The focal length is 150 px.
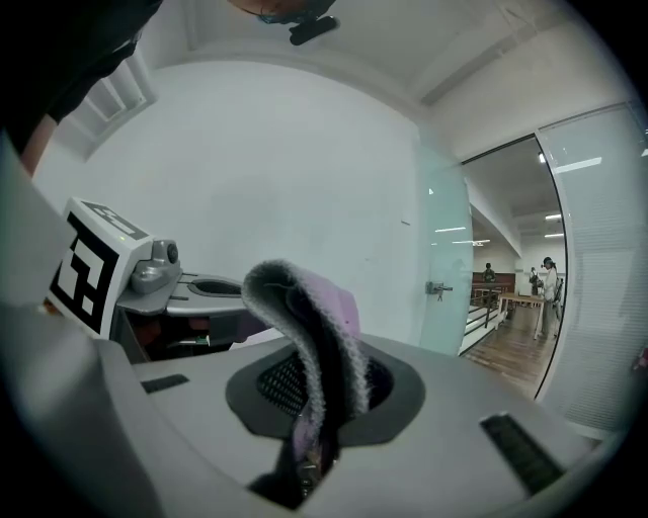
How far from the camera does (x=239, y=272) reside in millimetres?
591

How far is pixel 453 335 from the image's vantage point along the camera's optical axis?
3.355 ft

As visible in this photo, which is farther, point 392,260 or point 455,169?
point 455,169

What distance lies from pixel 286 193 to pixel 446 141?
2075mm

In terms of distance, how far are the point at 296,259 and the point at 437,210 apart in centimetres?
120.5

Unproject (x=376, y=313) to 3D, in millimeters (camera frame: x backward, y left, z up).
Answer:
(-838, -287, -326)

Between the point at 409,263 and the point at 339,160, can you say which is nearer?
the point at 339,160

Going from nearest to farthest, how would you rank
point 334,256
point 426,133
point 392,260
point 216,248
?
point 216,248, point 334,256, point 392,260, point 426,133

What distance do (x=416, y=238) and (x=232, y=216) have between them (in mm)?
1116

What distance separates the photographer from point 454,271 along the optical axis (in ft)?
3.561

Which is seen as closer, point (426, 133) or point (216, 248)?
point (216, 248)

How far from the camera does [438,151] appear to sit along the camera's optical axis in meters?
1.202

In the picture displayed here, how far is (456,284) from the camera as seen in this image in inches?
42.64

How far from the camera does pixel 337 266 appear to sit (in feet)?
2.499

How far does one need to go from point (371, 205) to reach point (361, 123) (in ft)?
2.146

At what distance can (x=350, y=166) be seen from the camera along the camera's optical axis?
0.818 metres

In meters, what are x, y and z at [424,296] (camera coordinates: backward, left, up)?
(-0.806, -0.584, -0.237)

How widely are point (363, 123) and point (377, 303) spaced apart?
4.044ft

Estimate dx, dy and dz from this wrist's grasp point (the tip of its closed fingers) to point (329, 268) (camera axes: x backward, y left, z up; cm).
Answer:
(-63.9, -2.1, -0.3)

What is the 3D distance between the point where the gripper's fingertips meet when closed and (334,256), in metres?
0.656

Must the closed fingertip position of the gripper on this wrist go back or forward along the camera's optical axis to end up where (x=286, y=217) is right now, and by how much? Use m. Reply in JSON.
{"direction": "forward", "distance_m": 0.570}

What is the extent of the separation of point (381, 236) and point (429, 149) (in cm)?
119.8

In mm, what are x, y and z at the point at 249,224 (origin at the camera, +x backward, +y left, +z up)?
(-614, 335, 144)

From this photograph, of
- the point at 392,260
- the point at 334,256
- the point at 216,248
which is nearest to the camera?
the point at 216,248

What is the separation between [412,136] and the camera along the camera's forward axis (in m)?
1.082

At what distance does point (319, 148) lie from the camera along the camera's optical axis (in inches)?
29.49

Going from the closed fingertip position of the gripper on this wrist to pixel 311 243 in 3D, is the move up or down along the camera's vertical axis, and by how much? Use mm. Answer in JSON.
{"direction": "up", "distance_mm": 119}
